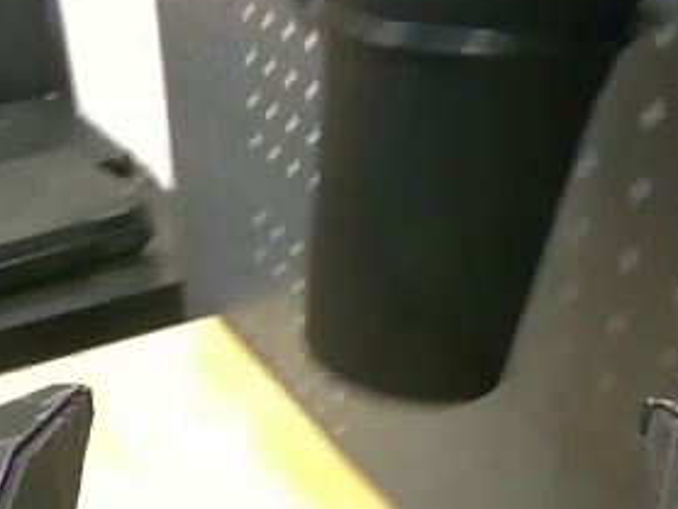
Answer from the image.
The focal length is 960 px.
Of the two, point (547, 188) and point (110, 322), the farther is point (110, 322).
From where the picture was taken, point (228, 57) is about 58.1 cm away.
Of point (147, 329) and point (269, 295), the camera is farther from point (147, 329).
